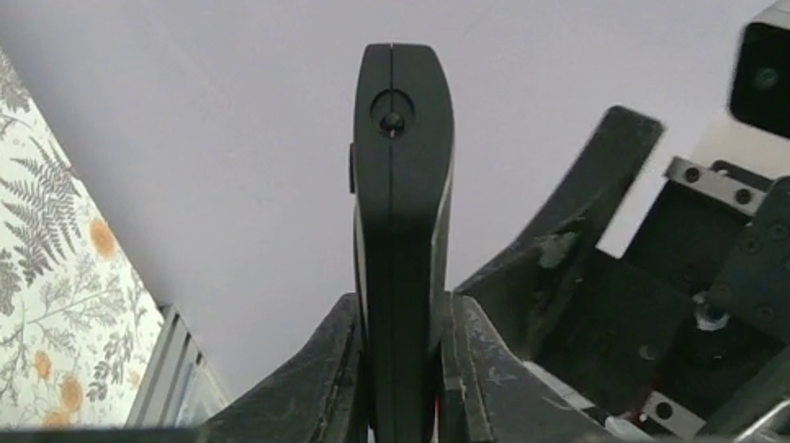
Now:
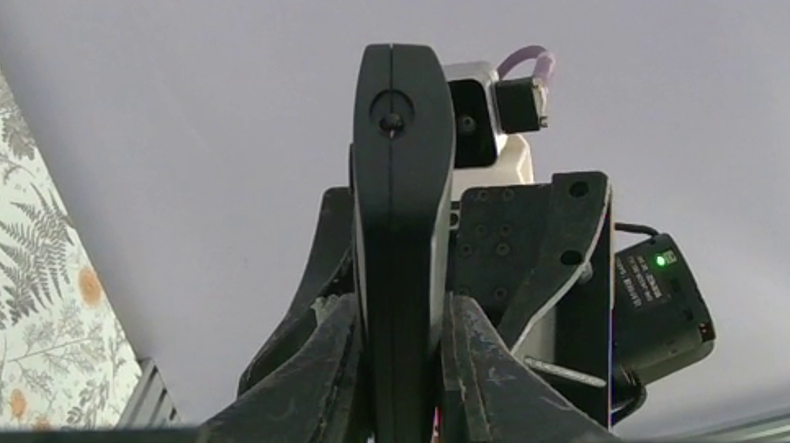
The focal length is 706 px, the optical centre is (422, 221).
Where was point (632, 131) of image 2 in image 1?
[656, 41]
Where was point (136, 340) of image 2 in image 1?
[155, 288]
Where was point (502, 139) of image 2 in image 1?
moved
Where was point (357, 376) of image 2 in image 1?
on the gripper
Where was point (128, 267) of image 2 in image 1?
[139, 215]
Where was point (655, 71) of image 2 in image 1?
out of view
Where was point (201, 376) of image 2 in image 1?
[229, 322]
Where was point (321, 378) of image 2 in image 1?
on the gripper
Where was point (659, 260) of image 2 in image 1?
moved
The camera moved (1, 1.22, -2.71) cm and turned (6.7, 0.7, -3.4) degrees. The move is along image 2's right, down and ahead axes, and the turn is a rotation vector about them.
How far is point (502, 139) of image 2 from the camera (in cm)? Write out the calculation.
Same point in image 1: it moved, so can't triangulate
Estimated depth ≈ 30.7 cm
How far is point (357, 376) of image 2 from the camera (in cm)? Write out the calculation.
Same point in image 1: it moves with the camera, so can't triangulate
Estimated depth ≈ 10.0 cm
